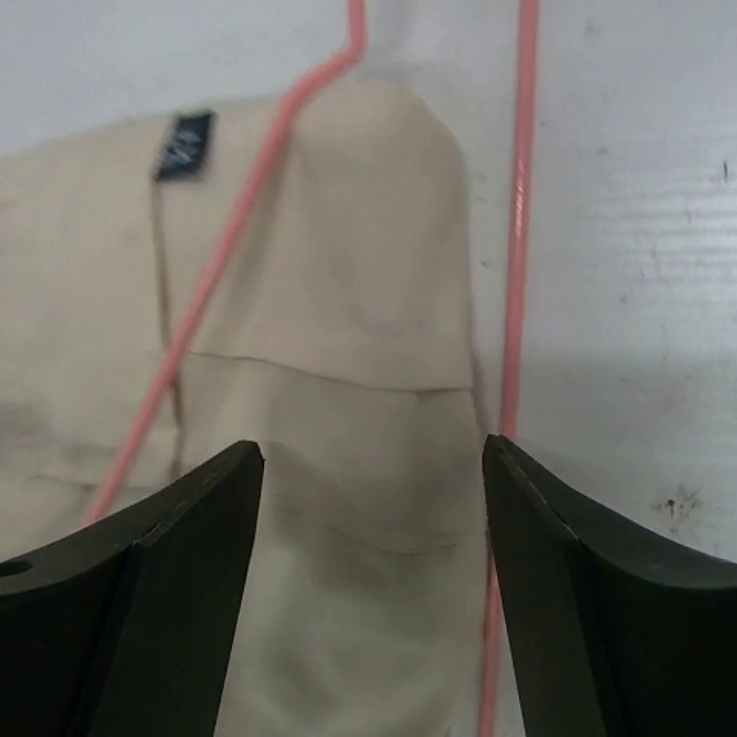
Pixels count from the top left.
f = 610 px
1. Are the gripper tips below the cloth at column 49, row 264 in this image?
yes
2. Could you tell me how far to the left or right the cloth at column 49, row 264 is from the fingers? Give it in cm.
10.1 to the left
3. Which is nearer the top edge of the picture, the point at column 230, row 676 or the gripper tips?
the gripper tips
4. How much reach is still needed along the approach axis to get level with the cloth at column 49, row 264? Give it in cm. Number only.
6.6
